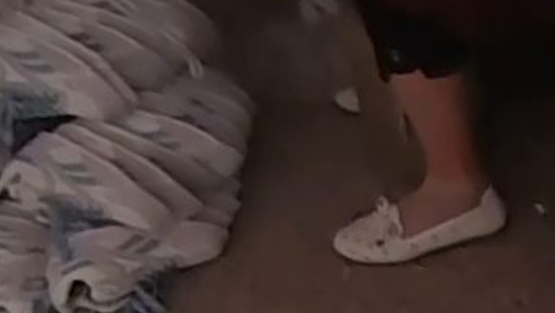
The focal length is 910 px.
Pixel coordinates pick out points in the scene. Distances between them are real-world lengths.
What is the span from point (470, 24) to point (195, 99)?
453 millimetres

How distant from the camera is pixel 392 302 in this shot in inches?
46.82

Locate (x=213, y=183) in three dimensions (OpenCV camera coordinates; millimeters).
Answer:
(-92, 38, 1346)

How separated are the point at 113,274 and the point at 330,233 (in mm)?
307

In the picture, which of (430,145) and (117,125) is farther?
(117,125)

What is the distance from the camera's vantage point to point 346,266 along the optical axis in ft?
4.10

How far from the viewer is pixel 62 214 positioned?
4.134 feet

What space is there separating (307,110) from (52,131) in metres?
0.45

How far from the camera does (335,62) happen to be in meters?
1.54

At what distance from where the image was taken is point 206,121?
4.512 ft

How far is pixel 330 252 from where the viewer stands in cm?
128.0

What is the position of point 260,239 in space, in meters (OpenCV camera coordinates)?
(-0.024, 0.119, 1.335)

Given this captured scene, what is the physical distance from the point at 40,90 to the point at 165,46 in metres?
0.19

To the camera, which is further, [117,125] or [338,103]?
[338,103]

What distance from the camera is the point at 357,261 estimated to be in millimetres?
1244

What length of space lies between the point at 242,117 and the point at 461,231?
16.04 inches

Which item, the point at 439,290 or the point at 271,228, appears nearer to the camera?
the point at 439,290

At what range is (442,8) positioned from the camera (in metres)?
1.10

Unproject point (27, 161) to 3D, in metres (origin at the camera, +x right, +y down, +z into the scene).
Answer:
(-0.337, 0.005, 1.290)

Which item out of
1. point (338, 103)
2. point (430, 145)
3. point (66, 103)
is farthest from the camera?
point (338, 103)

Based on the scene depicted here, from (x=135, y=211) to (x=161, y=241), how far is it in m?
0.07

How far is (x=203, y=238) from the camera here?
51.72 inches

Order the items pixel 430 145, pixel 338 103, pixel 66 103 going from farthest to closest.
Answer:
pixel 338 103 > pixel 66 103 > pixel 430 145
